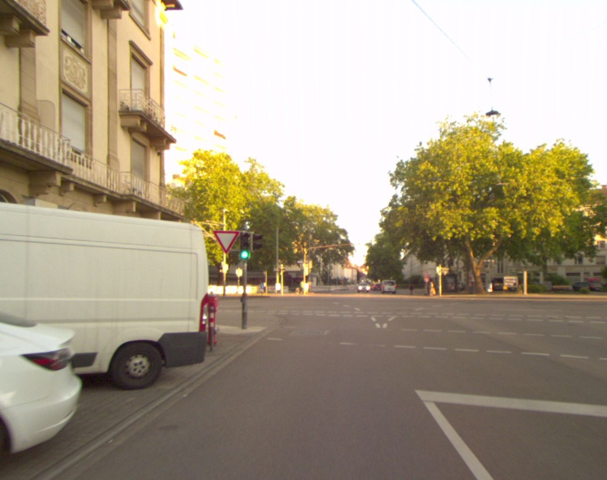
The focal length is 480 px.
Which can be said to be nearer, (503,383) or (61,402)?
(61,402)

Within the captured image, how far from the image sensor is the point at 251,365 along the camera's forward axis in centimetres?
936

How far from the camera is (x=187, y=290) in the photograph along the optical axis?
275 inches

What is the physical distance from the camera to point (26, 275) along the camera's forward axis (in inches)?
232

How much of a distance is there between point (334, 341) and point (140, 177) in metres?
13.7

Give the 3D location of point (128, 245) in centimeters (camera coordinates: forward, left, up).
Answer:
(658, 229, -10)

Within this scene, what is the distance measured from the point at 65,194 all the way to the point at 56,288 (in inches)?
408

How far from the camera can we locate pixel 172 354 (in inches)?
268

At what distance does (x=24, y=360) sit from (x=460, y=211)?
1848 inches

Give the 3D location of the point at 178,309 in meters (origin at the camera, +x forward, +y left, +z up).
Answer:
(6.88, 1.75, -1.01)

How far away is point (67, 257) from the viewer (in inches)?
241

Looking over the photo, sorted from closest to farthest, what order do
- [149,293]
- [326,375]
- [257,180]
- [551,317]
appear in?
[149,293] → [326,375] → [551,317] → [257,180]

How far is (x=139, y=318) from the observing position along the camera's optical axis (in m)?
6.55

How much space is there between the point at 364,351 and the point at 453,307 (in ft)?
52.4

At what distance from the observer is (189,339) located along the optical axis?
6934 mm

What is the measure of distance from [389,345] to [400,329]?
3.90 metres

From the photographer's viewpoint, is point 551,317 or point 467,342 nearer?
point 467,342

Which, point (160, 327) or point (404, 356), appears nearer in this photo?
point (160, 327)

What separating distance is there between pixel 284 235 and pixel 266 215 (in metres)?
4.58

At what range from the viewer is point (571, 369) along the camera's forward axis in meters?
8.27

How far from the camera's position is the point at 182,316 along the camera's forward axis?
6.91 meters

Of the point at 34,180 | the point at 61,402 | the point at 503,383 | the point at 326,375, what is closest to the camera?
the point at 61,402

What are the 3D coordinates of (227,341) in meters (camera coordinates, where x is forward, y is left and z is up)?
(12.89, 1.99, -2.75)
